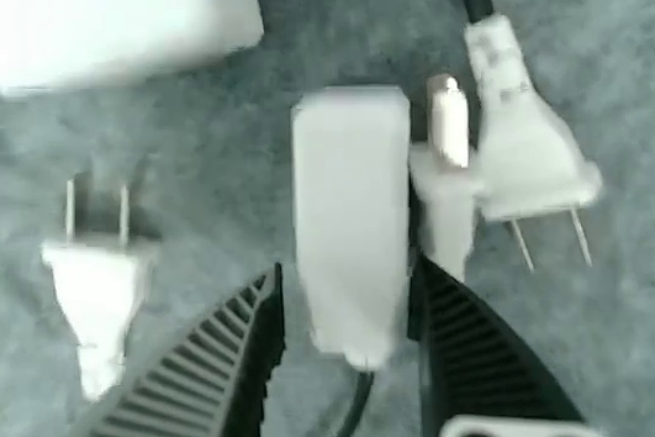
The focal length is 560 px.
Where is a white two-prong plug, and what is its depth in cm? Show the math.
Position in the image: (100, 268)
Edges: (55, 278), (140, 302)
Span in the image = sqrt((140 - 55)**2 + (302 - 278)**2) = 88 px
Actual span ~ 2.0 cm
Distance from the camera = focal length * actual span / span in the image = 560 * 2.0 / 88 = 12.7 cm
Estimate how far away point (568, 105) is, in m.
0.125
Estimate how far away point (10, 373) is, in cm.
14.7
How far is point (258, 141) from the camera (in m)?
0.130
